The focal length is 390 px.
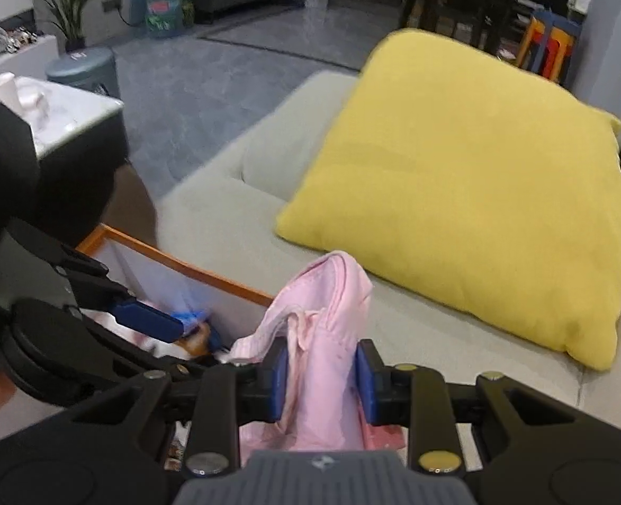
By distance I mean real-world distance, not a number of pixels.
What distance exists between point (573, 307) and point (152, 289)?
425 mm

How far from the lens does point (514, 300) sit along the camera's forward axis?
14.64 inches

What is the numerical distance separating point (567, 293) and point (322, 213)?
28.9cm

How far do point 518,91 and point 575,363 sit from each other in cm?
33.9

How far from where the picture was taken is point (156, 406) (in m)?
0.075

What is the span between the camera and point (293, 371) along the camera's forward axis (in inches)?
4.72

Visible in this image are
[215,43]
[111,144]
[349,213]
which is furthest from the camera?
[215,43]

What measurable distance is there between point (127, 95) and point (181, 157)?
786mm

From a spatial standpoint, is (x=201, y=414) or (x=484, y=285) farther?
(x=484, y=285)

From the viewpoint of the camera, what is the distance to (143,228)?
501mm

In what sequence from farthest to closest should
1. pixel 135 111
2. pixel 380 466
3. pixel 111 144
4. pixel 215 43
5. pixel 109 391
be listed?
1. pixel 215 43
2. pixel 135 111
3. pixel 111 144
4. pixel 109 391
5. pixel 380 466

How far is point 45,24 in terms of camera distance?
6.263 ft

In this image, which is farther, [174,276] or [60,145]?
[60,145]

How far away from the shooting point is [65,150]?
707 mm

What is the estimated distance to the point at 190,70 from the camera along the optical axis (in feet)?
6.845

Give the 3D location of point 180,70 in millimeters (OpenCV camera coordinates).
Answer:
(-775, -1063, 2067)

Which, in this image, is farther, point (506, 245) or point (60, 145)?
point (60, 145)

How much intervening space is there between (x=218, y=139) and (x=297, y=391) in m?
1.532

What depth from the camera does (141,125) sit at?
62.40 inches

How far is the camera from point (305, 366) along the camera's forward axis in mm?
121

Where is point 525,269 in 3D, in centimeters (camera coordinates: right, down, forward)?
(21.9, 1.7, 36.0)

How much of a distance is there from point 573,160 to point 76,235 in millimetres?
1025

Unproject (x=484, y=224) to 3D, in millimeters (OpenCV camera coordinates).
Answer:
(178, -29, 378)
